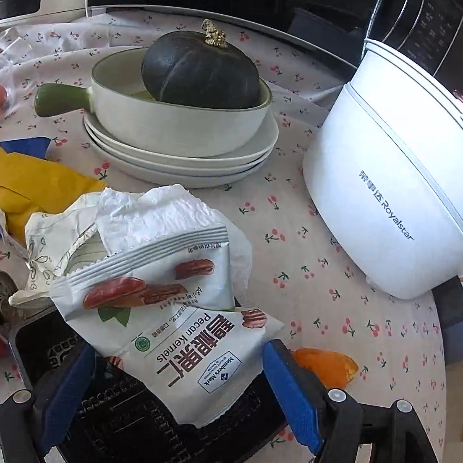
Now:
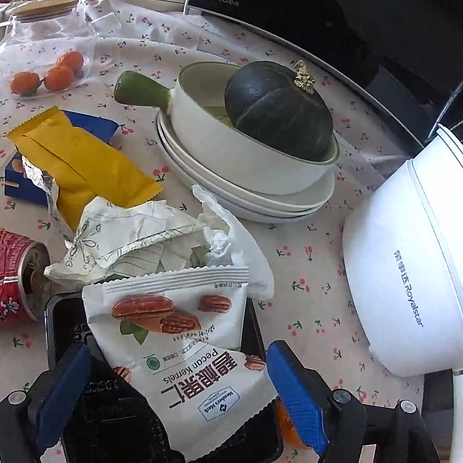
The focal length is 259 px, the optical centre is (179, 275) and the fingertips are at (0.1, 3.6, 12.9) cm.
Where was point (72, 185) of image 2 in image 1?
[18, 208]
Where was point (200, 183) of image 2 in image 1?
[142, 166]
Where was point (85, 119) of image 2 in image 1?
[18, 143]
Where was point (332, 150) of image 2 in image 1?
[264, 93]
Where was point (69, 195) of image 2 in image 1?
[17, 218]
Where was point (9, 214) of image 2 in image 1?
out of view
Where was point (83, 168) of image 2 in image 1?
[25, 188]
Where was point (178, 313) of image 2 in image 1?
[154, 288]
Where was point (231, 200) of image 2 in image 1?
[178, 172]
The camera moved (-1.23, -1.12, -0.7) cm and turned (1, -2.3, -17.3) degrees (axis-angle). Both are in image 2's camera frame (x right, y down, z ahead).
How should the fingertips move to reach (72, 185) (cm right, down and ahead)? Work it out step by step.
Match in image 1: (18, 208)
Lens distortion: too large to triangulate
Estimated depth ~ 15.4 cm
Right of the camera ~ -7.1 cm
Down from the camera ~ -6.0 cm
From the fingertips = (right, down, depth) - fingertips = (-7.1, -6.0, 15.4) - (0.1, 3.6, 12.9) = (-7.2, -9.6, 2.5) cm
Would closing now pinch that exact spot? no
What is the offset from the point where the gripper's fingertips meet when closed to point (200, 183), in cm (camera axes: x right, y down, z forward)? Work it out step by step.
Match in image 1: (142, 166)
Lens distortion: too large to triangulate
Estimated depth ~ 17.9 cm
Right of the camera ~ 1.5 cm
Down from the camera ~ -6.7 cm
From the fingertips = (right, down, depth) - fingertips = (1.5, -6.7, 17.9) - (0.1, 3.6, 12.9) = (1.4, -10.3, 5.0) cm
Would closing now pinch that exact spot? no
